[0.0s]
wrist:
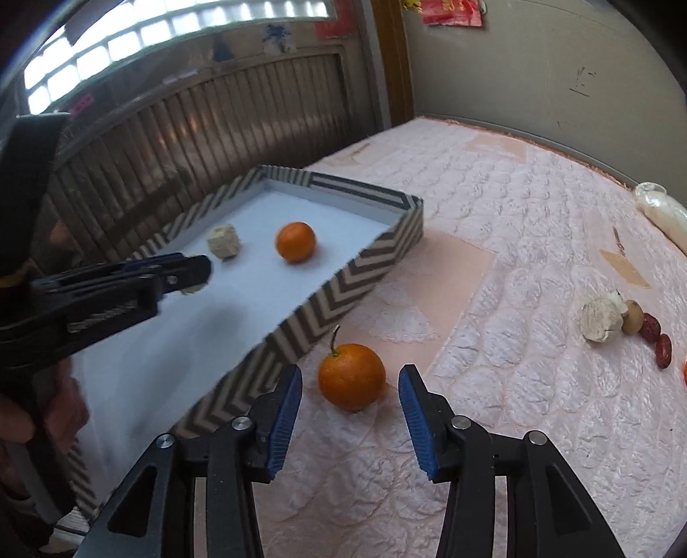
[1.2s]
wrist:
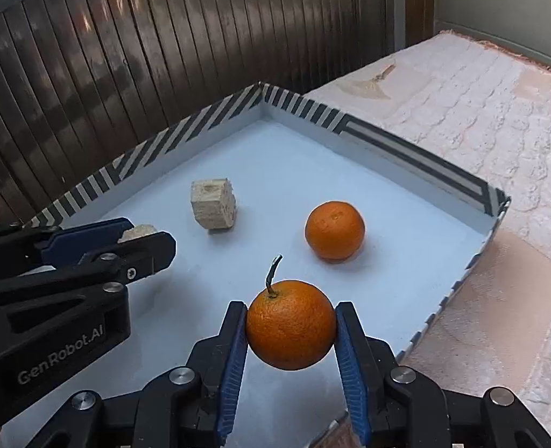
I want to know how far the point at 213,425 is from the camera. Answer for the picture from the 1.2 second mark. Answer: Estimated at 6.4 centimetres.
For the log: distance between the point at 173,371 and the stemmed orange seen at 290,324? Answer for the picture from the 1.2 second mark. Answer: Looks like 4.1 centimetres.
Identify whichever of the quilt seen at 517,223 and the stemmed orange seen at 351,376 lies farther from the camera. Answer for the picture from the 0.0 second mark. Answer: The quilt, by depth.
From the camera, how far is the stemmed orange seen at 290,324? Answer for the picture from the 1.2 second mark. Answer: 10.3 centimetres.
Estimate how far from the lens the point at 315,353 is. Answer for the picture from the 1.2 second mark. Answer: The camera is 10.5 centimetres from the point at 315,353.
